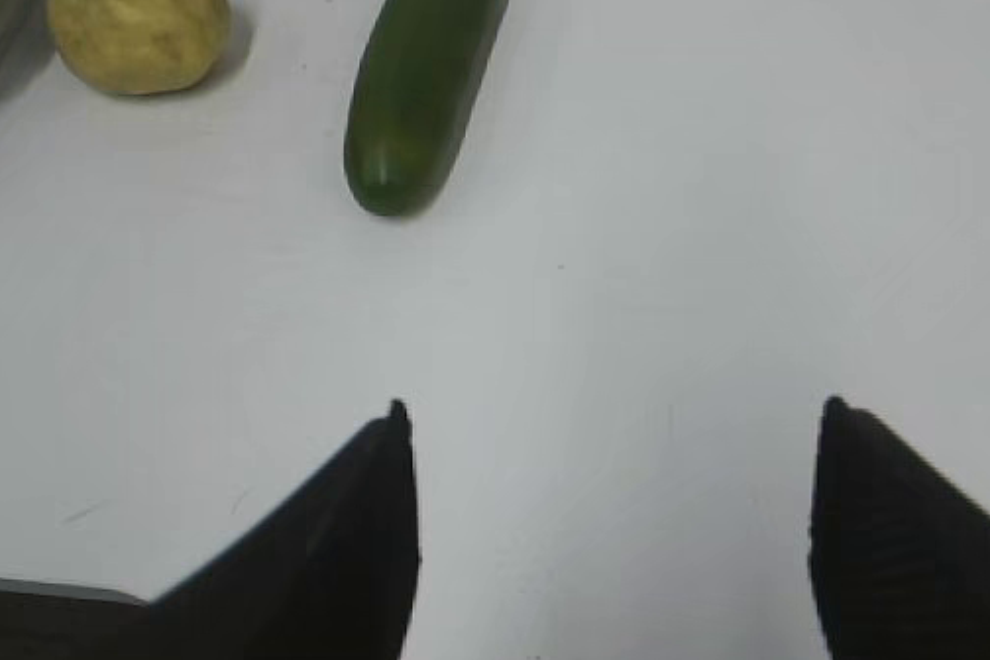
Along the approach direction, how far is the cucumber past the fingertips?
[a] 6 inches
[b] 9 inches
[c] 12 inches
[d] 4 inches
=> c
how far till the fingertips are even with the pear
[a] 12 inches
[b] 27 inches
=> a
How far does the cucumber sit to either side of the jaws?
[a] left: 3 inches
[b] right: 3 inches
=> a
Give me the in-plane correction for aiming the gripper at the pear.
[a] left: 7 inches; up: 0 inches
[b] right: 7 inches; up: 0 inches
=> a
